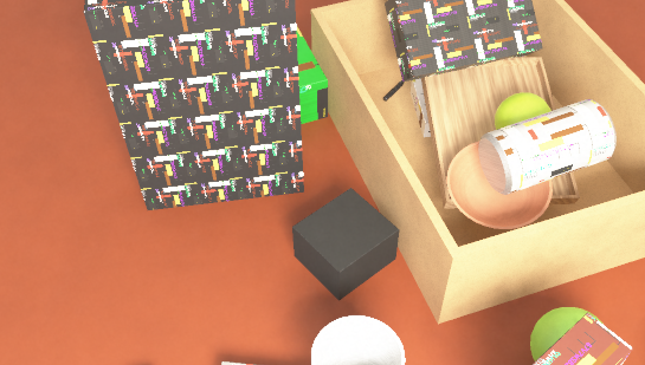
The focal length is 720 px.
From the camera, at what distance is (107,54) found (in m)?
0.67

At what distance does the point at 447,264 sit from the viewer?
2.197 feet

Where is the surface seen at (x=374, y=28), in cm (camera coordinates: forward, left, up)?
(94.6, -6.8, 20.1)

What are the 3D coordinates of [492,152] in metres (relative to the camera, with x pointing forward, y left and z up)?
(0.722, -0.170, 0.029)

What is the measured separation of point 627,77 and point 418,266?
320 millimetres

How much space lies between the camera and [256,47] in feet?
2.26

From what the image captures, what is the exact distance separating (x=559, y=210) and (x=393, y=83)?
285 mm

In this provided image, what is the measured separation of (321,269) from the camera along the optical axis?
0.76 metres

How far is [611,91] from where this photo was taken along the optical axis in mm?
845

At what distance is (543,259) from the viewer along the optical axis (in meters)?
0.72

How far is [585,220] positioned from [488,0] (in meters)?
0.31

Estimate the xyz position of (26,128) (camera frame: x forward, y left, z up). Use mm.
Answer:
(940, 390, 72)

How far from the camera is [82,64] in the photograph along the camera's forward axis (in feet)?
3.36

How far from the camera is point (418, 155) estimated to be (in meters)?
0.90

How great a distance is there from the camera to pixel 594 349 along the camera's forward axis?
1.773 feet
